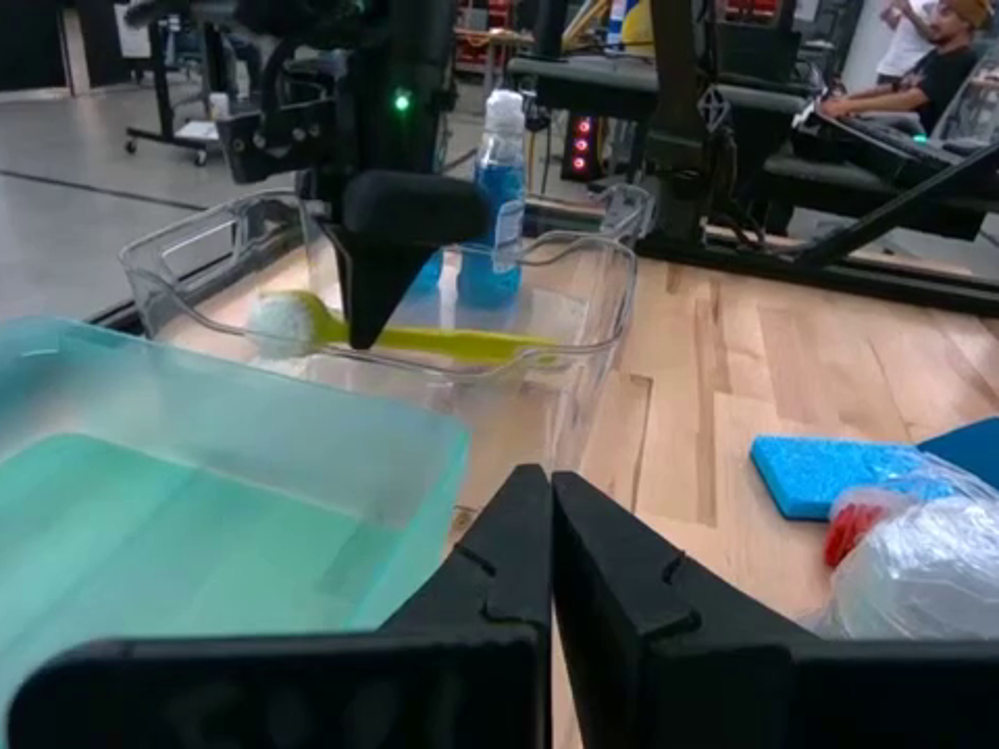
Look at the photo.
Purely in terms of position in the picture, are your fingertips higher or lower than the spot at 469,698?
higher
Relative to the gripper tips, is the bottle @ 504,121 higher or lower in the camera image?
higher
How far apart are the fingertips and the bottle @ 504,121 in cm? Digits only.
41.6
